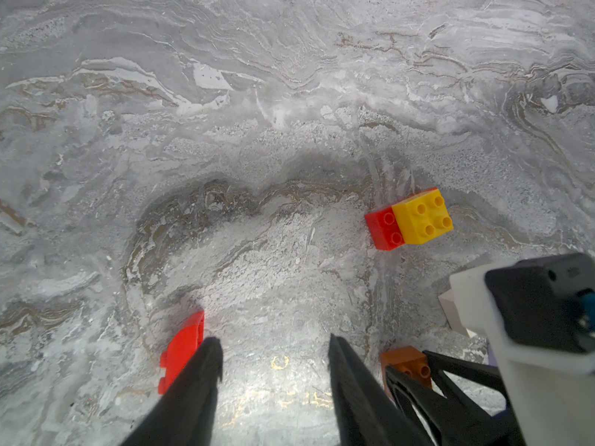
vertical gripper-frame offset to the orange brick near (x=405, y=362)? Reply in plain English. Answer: 0.101 m down in the tool frame.
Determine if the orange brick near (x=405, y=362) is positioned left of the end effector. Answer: nope
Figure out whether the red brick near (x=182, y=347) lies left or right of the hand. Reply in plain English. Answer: For the red brick near (x=182, y=347), it's left.
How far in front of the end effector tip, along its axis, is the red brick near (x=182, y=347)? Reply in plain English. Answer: That'd be 0.048 m.
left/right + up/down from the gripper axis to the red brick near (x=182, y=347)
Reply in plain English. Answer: You'd move 0.063 m left and 0.063 m down.
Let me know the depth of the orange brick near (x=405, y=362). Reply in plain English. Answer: Around 0.197 m.
